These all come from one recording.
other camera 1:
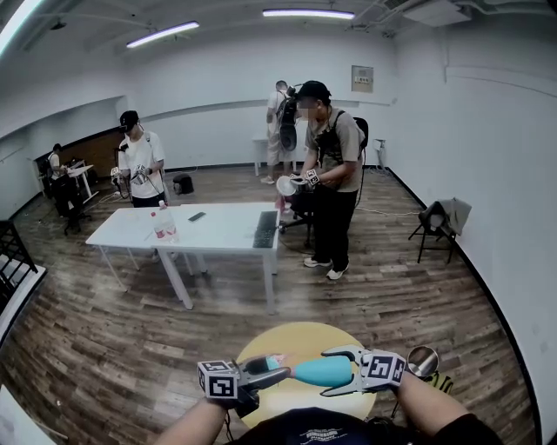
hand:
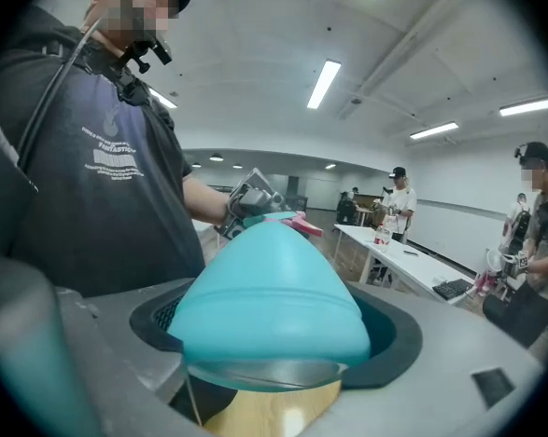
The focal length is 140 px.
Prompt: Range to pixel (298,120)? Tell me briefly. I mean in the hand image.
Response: Looks like 4.51 m.

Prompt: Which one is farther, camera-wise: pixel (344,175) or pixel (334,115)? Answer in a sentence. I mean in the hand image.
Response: I think pixel (344,175).

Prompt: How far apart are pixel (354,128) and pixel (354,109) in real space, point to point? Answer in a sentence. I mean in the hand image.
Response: It comes to 0.98 m.

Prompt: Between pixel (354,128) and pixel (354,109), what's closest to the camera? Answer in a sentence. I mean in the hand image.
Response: I'd say pixel (354,109).

